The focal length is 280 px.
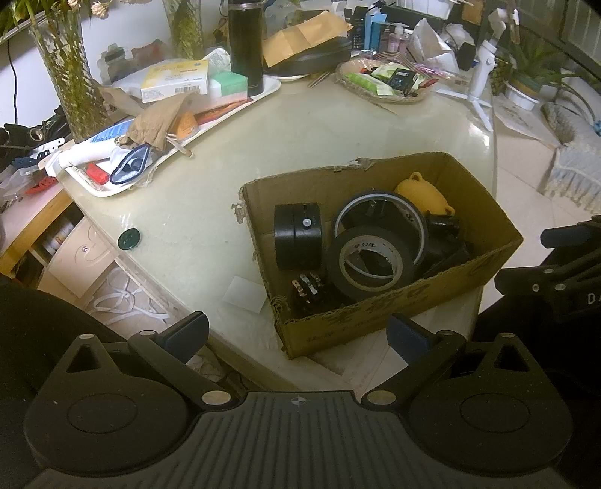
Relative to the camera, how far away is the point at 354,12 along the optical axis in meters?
0.599

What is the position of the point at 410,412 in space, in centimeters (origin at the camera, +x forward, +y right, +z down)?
(5.3, 2.6, 3.8)

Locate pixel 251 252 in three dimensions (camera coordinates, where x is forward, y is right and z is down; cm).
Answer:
(28.4, -4.7, 0.1)

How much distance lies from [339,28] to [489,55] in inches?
14.13

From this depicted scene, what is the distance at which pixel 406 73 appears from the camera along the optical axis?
1.608 feet

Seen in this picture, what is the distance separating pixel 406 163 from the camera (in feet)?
0.892

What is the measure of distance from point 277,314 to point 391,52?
0.744m

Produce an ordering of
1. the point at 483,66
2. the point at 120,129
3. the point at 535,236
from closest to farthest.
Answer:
the point at 120,129
the point at 483,66
the point at 535,236

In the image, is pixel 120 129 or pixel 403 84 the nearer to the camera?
pixel 120 129

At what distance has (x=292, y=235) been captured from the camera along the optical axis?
0.731 ft

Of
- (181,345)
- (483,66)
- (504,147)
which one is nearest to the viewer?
(181,345)

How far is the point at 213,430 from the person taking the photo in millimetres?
49

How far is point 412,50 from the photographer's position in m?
0.638

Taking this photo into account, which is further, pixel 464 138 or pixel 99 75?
pixel 99 75

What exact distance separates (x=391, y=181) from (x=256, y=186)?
14.4cm

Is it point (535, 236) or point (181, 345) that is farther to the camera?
point (535, 236)

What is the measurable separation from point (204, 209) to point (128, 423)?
0.301 meters

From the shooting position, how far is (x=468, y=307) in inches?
9.71

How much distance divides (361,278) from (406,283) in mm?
39

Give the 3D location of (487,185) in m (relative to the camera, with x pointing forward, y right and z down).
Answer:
(0.370, 0.309, -0.106)

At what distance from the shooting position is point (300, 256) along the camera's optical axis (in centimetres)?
23.1

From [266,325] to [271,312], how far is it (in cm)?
1.4

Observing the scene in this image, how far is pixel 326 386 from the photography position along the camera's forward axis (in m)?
0.208
